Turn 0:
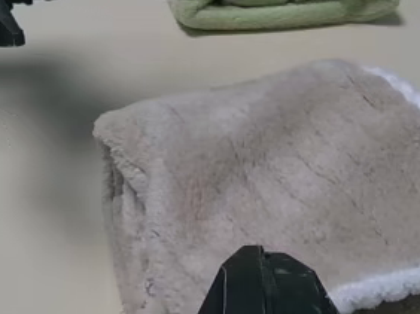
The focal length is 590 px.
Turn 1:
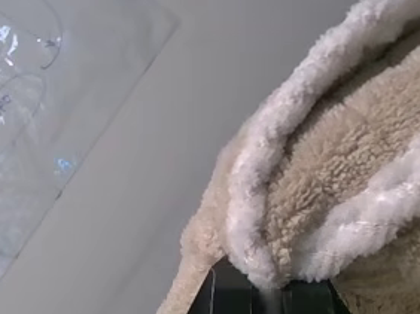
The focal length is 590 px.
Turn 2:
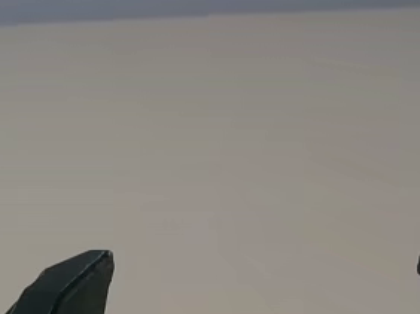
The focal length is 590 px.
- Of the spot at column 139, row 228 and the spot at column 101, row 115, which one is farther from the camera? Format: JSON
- {"answer": "spot at column 101, row 115"}
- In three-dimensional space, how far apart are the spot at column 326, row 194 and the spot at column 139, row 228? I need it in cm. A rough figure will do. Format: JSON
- {"answer_cm": 15}
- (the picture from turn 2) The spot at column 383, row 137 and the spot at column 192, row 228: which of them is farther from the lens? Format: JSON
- {"answer": "spot at column 383, row 137"}
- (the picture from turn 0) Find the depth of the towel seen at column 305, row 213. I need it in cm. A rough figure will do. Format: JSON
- {"answer_cm": 21}
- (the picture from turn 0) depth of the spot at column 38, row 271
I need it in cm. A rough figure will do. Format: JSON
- {"answer_cm": 24}
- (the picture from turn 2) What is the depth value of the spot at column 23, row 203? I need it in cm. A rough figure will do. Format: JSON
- {"answer_cm": 45}
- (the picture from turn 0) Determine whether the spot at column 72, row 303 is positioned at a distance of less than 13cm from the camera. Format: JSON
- {"answer": false}
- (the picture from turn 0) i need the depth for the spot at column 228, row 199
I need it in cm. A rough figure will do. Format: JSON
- {"answer_cm": 21}
